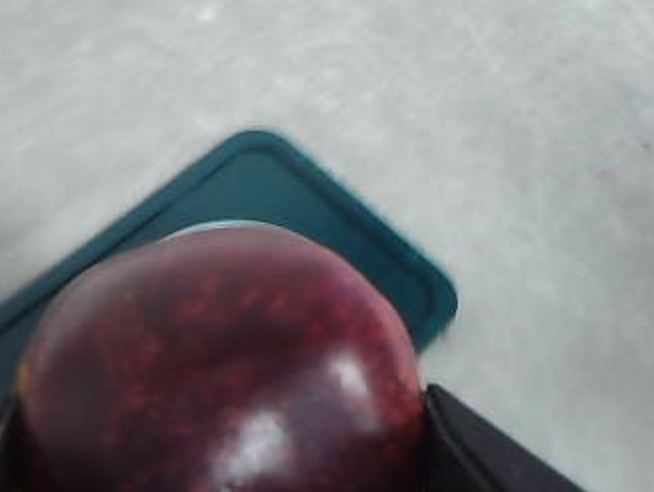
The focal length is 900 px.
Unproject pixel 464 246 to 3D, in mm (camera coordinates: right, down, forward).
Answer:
(77, 0, 521)

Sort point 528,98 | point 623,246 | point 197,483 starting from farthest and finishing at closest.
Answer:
point 528,98, point 623,246, point 197,483

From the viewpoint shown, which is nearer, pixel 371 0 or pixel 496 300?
pixel 496 300

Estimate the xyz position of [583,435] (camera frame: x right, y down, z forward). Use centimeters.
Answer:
(12.7, 9.4, 47.8)

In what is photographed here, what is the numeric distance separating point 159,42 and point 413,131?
16.8 cm

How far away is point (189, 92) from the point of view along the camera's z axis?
539 mm

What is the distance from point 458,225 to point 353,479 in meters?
0.430

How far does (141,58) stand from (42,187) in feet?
0.365

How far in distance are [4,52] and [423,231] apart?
0.273 meters

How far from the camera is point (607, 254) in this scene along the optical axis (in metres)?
0.536

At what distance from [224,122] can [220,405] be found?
1.460ft

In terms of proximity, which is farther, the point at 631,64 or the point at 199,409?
the point at 631,64

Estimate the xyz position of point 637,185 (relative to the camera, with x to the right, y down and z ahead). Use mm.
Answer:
(184, -37, 566)

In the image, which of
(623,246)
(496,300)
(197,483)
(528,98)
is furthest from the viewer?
(528,98)

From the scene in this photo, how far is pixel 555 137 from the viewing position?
0.574 m

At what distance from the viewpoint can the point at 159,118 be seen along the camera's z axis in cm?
52.6

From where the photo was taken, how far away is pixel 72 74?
1.735ft

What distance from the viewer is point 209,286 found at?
0.351 feet

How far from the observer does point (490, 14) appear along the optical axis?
2.028 feet

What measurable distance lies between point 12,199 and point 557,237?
0.309m

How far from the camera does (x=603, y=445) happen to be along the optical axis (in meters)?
0.477

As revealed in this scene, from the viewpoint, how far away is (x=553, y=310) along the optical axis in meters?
0.511

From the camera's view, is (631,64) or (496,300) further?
(631,64)
